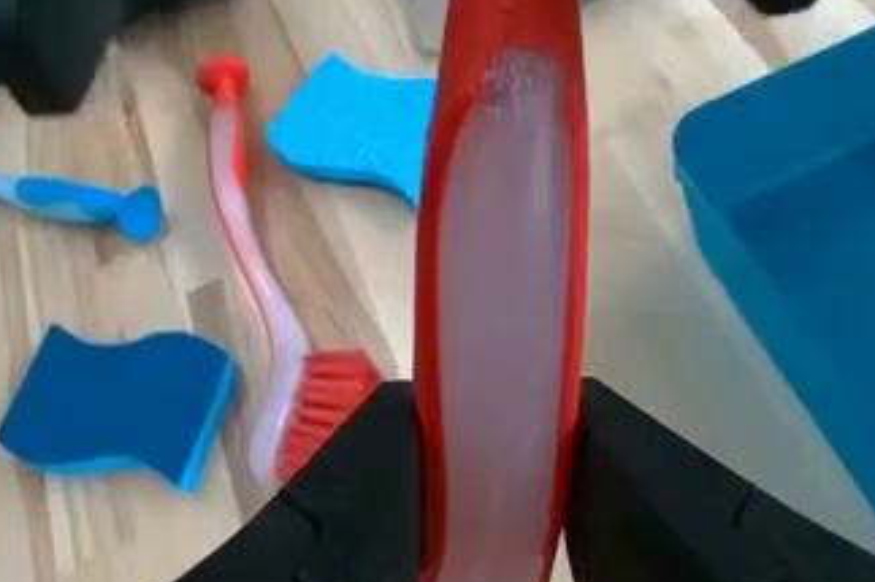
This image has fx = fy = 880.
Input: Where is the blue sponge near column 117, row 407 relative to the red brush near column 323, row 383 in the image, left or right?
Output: Left.
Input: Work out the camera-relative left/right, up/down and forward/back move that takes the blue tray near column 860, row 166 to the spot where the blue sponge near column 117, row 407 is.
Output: 33.5 cm to the left, 11.0 cm down and 2.0 cm forward.
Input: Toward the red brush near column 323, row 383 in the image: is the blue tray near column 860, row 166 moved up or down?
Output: Down.
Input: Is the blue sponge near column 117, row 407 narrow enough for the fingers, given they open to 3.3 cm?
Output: No.
